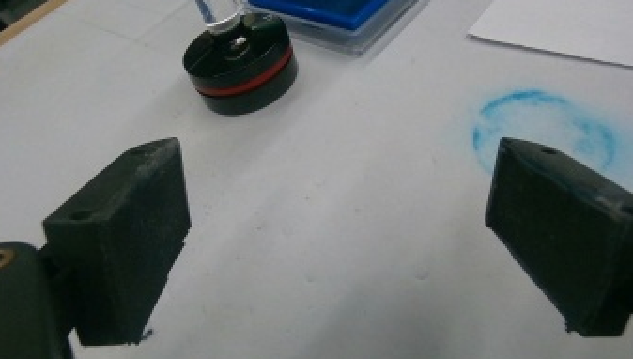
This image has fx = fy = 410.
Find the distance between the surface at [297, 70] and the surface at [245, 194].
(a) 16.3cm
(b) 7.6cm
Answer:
(b) 7.6cm
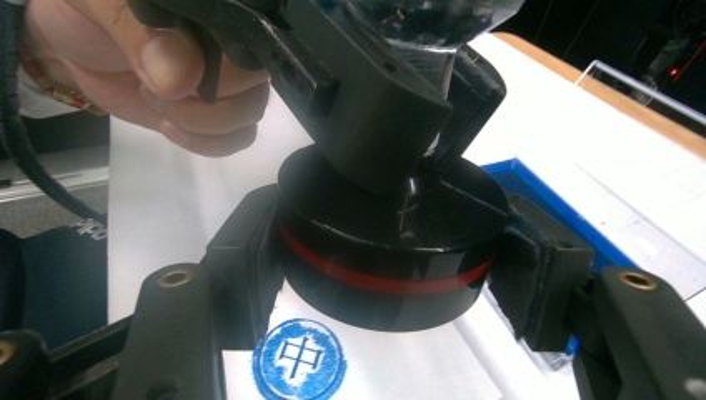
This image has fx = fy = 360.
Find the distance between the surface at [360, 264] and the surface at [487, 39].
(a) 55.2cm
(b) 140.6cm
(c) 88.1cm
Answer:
(a) 55.2cm
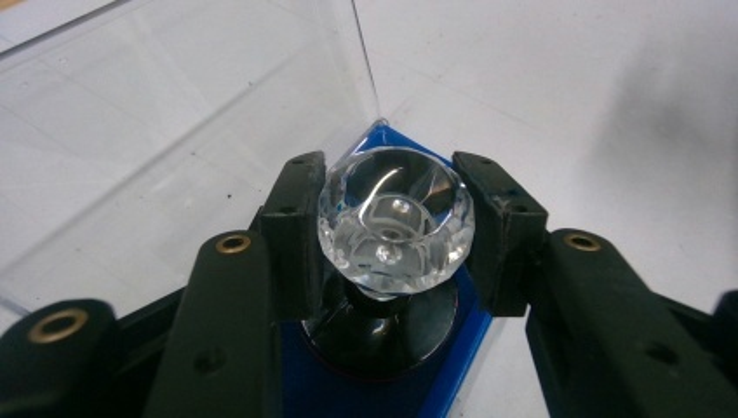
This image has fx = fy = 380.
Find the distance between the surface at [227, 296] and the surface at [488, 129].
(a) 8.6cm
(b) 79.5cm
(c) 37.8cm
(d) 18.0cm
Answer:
(d) 18.0cm
